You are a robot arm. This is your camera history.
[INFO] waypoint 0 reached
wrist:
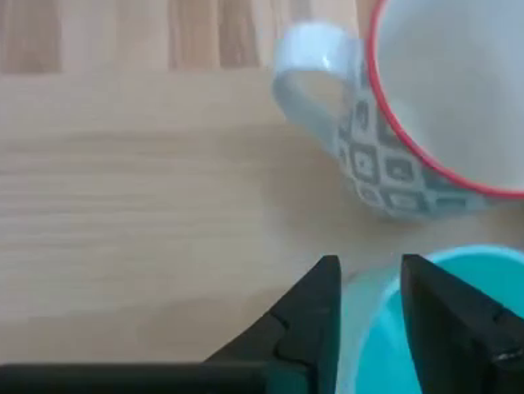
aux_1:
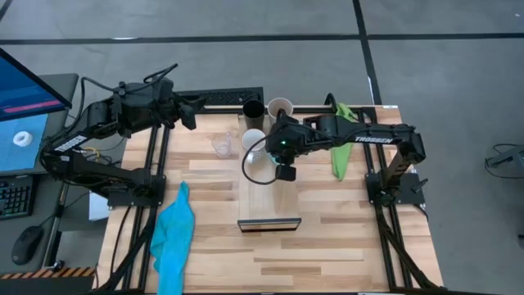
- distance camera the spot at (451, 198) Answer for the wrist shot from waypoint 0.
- roughly 12.8 cm
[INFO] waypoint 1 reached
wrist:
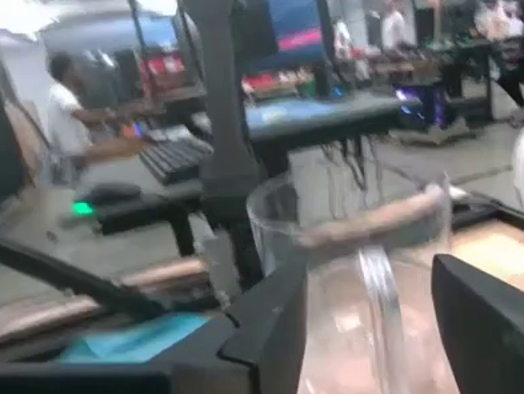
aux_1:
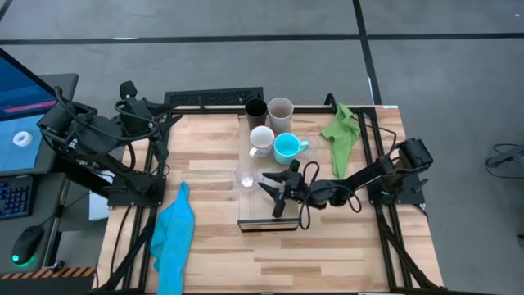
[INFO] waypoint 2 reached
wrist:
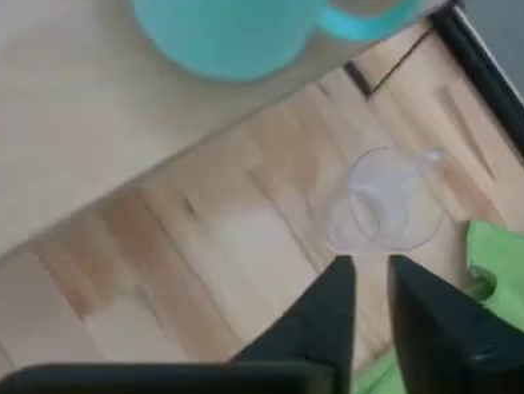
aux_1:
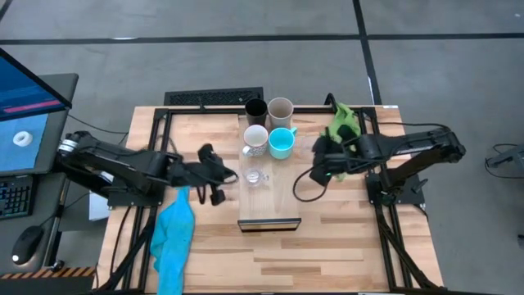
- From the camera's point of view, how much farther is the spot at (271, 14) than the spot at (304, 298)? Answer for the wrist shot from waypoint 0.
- roughly 32.6 cm
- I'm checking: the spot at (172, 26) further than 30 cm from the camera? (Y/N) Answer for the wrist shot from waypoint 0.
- Y
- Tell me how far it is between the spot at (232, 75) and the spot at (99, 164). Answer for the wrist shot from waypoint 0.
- roughly 8.0 cm
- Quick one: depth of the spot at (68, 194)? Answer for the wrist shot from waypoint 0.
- roughly 22.0 cm
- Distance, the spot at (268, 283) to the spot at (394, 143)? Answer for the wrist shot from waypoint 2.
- roughly 17.1 cm
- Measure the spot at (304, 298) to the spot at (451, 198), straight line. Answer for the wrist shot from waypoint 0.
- roughly 7.3 cm
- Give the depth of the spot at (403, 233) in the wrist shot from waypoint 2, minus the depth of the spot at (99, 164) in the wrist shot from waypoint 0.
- 14.4 cm
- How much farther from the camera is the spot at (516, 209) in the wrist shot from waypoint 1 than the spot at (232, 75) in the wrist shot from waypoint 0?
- 36.3 cm
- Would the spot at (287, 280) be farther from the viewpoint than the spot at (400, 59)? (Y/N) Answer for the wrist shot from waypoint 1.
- N
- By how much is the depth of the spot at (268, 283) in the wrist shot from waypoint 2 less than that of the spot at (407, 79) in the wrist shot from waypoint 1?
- 438.0 cm
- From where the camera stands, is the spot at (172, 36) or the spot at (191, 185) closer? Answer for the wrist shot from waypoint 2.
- the spot at (172, 36)
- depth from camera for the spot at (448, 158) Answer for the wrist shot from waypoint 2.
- roughly 39.2 cm
